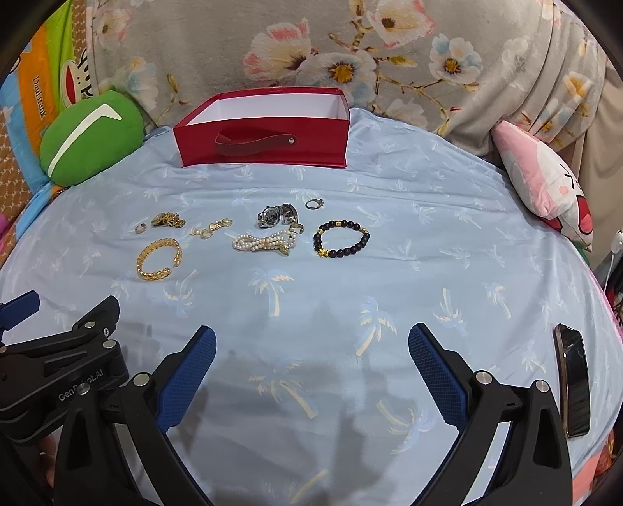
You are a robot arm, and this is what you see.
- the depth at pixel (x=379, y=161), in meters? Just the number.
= 0.445
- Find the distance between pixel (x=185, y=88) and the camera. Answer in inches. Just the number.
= 18.9
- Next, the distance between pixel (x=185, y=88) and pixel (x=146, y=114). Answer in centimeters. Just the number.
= 16.8
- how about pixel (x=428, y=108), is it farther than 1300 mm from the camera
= no
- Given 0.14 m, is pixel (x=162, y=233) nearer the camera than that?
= no
